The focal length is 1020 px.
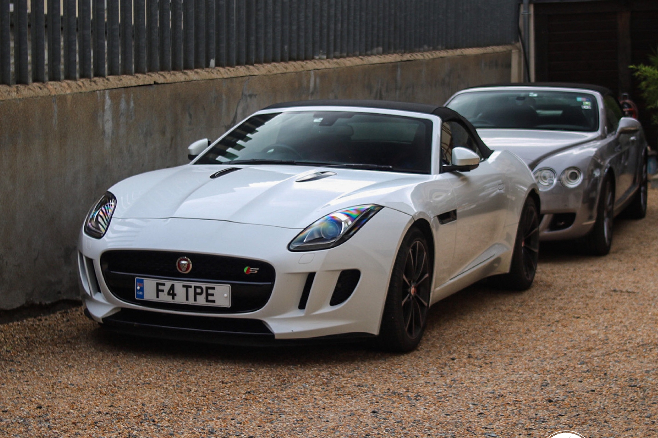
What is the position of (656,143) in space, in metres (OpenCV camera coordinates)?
(6.16, -1.42, 19.25)

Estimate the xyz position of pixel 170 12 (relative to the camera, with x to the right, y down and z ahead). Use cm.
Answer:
(-132, -172, 841)

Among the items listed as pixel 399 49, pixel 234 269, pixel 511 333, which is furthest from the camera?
pixel 399 49

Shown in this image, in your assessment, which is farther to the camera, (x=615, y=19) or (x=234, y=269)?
(x=615, y=19)

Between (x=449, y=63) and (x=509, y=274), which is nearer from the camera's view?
(x=509, y=274)

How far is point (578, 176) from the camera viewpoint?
358 inches

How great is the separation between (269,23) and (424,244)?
4.75 m

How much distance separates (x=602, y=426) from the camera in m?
4.40

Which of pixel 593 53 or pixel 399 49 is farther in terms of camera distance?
pixel 593 53

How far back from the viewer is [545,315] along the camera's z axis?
6.86 metres

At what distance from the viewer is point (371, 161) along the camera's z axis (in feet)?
20.9

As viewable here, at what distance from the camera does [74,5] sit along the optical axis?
726 centimetres

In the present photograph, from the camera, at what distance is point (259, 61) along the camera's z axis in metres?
9.81

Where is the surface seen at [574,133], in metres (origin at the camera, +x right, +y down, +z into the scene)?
(2.40, -0.84, 9.99)

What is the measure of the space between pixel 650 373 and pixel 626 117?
596 cm

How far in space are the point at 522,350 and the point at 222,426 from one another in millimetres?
2187

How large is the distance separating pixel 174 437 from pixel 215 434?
0.17m

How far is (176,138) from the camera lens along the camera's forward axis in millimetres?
8163

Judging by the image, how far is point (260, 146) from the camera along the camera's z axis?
6657mm

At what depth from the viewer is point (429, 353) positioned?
578 cm

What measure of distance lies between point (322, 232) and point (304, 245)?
13 cm

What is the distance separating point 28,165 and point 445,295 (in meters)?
2.81

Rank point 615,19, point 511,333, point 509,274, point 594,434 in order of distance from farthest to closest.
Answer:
point 615,19 > point 509,274 > point 511,333 > point 594,434
